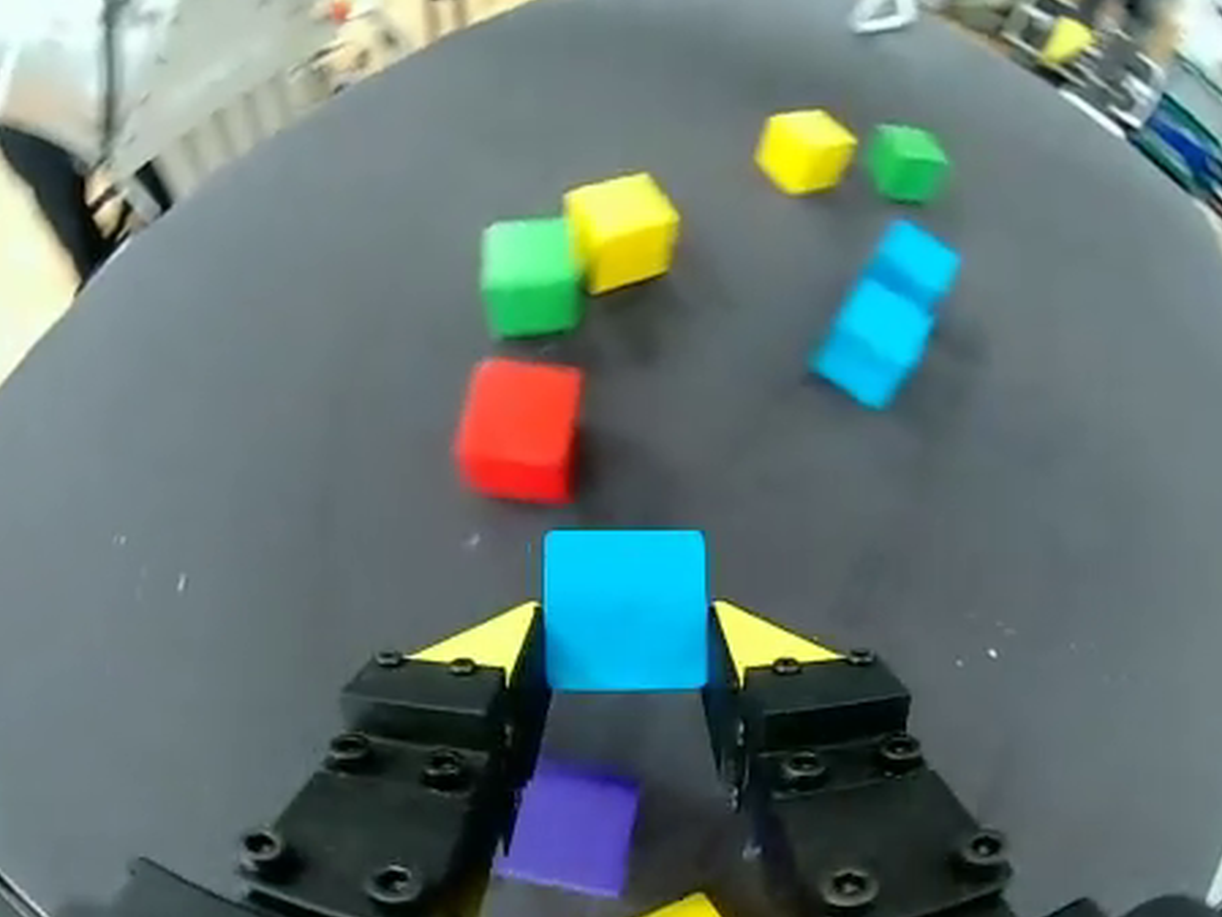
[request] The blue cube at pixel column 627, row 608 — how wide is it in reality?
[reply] about 3.0 cm
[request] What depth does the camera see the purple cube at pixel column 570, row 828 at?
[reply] about 10.3 cm
